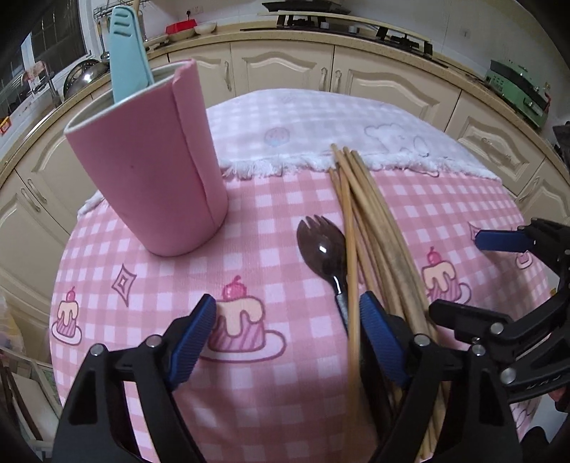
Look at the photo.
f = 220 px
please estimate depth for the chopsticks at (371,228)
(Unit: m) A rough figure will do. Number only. 0.14
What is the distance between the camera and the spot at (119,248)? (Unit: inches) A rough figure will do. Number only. 6
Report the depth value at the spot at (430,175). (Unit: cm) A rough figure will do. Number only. 19
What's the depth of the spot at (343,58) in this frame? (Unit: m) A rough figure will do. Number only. 0.49
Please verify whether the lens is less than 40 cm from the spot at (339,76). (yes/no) No.
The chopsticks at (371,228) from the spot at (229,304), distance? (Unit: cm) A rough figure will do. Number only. 10
